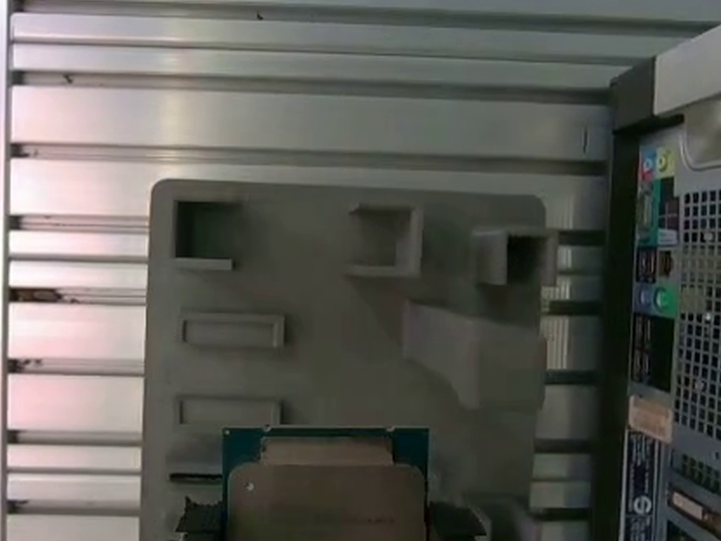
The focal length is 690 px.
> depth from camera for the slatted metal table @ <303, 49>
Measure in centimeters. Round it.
38 cm
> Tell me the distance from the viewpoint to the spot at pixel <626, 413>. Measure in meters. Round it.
0.39 m
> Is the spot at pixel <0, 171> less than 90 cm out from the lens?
Yes
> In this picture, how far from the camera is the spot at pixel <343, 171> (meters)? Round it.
0.38 m
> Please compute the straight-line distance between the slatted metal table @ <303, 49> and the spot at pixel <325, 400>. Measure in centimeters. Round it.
19 cm
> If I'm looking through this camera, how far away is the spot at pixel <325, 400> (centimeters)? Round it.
38 cm
